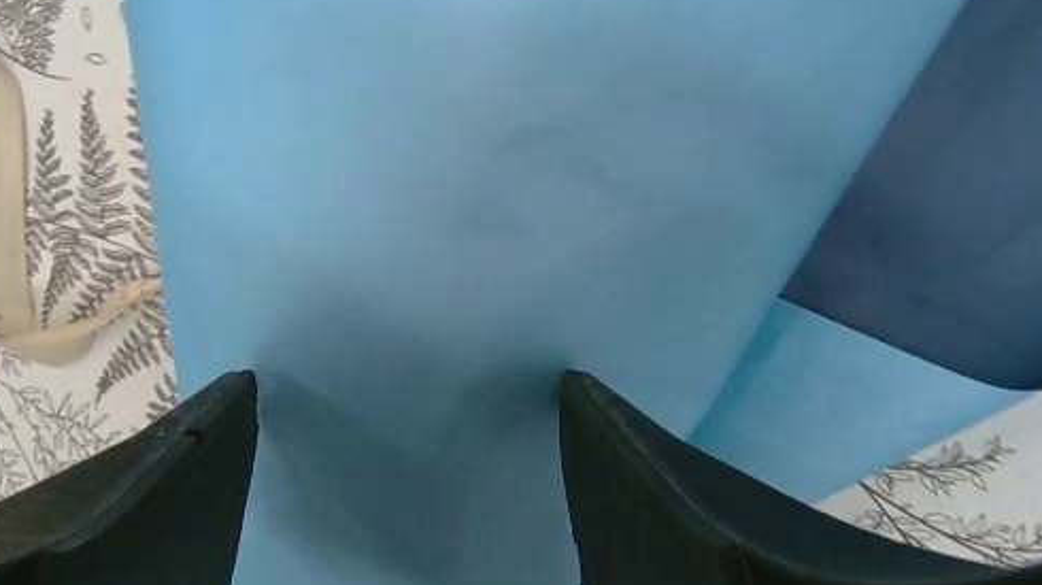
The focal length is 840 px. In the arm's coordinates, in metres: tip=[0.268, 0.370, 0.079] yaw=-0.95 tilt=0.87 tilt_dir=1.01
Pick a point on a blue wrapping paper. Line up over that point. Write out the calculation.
Blue wrapping paper: at (524, 60)
Spot straight below the gripper: (419, 384)
Error right in the picture: about 0.022 m
Error up in the picture: about 0.056 m
Picture right, in the arm's axes = (cos(yaw), sin(yaw)) = (cos(-0.95), sin(-0.95)) = (0.582, -0.813)
Picture up, in the arm's axes = (-sin(yaw), cos(yaw)) = (0.813, 0.582)
Move = error right * picture right + error up * picture up = 0.022 * (0.582, -0.813) + 0.056 * (0.813, 0.582) = (0.058, 0.015) m
Target = tip + move = (0.268, 0.370) + (0.058, 0.015) = (0.326, 0.385) m
Distance to move = sqrt(0.058^2 + 0.015^2) = 0.060 m
Lined up to begin with (within 0.02 m)? 0.060 >= 0.02, so no
